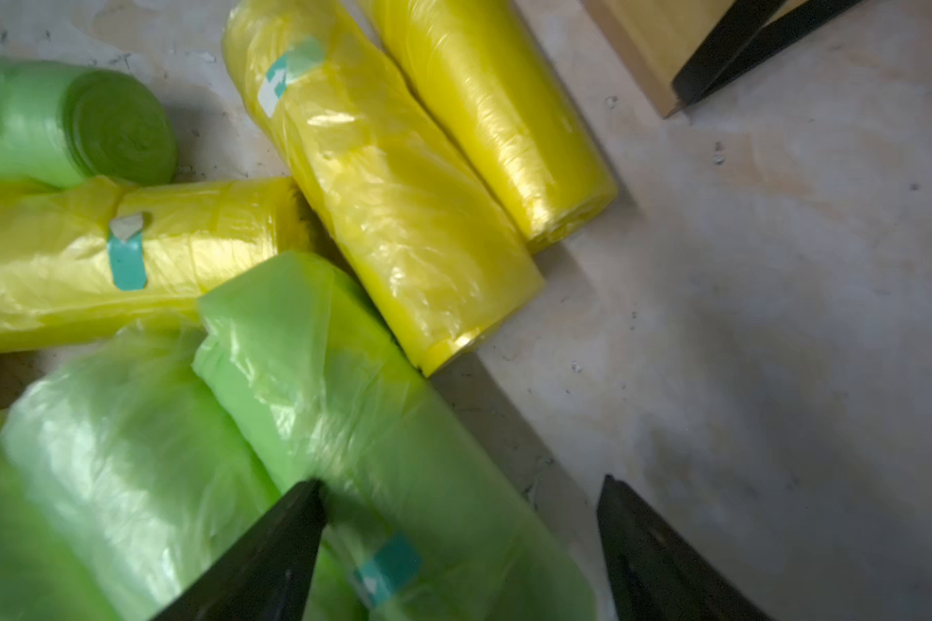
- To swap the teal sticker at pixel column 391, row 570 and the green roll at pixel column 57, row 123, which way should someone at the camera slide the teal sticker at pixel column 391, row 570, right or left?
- left
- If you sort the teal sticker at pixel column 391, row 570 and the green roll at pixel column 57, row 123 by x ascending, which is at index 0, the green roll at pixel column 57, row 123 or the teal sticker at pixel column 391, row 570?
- the green roll
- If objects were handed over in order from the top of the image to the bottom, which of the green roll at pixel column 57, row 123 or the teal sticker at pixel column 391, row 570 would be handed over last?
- the teal sticker
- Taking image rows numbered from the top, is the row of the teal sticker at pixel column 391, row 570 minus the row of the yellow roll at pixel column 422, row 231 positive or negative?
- positive
